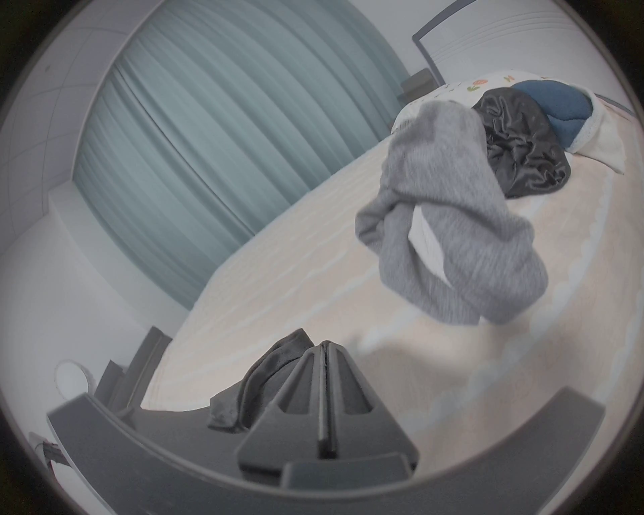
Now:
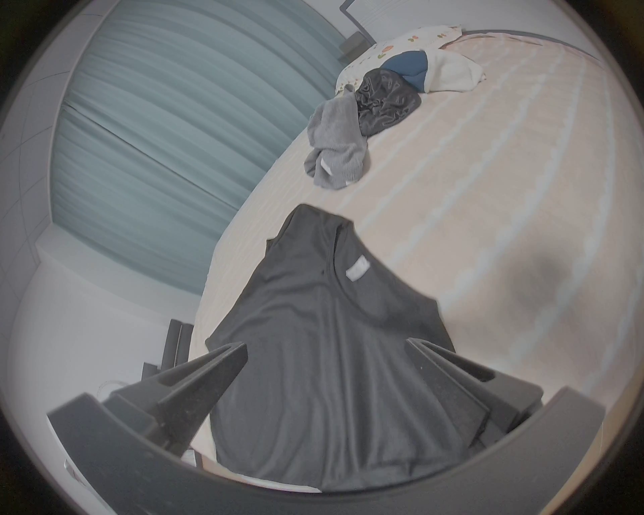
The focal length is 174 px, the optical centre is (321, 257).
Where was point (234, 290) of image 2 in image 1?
[197, 377]
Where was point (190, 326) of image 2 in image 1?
[170, 339]
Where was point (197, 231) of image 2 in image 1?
[203, 246]
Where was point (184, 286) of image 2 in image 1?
[177, 296]
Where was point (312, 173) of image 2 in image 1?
[368, 239]
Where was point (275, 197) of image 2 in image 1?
[292, 249]
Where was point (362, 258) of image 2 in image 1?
out of view
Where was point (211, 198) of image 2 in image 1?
[226, 216]
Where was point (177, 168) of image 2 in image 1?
[199, 173]
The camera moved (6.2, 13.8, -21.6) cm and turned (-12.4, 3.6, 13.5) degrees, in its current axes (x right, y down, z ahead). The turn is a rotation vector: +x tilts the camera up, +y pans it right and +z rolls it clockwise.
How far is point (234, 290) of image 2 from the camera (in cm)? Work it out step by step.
Match in image 1: (197, 377)
Lens distortion: too large to triangulate
Estimated depth ≈ 52.6 cm
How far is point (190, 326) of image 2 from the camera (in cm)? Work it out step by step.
Match in image 1: (170, 339)
Lens distortion: too large to triangulate
Estimated depth ≈ 188.4 cm
